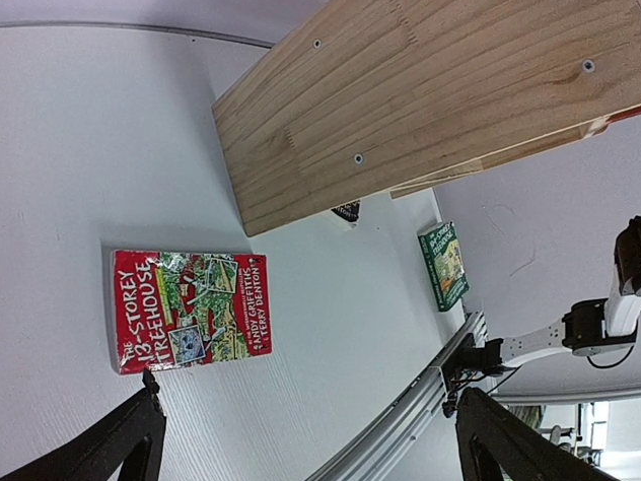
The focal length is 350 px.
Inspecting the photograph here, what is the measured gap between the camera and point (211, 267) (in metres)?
0.390

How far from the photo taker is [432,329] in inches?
29.74

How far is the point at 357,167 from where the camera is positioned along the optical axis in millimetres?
319

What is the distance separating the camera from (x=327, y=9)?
11.50 inches

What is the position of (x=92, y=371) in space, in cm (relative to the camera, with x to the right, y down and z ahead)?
(-23.3, 13.6, 28.4)

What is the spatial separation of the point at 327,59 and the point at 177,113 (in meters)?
0.224

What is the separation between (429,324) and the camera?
0.752 metres

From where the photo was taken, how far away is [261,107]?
0.387 meters

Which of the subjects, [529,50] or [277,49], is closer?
[529,50]

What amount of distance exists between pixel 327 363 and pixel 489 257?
1.989 ft

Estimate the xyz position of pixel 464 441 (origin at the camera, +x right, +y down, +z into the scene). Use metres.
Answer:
(0.044, 0.061, 0.087)

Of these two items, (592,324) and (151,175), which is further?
(592,324)

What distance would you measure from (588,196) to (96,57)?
1017mm

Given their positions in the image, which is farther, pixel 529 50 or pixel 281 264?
pixel 281 264

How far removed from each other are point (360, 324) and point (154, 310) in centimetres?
35.8

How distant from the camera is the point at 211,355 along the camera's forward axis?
1.214 feet

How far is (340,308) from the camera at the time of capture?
55.6cm

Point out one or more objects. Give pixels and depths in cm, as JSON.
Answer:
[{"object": "green book", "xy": [443, 265], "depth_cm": 80.3}, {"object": "red book", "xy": [186, 310], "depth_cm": 36.1}]
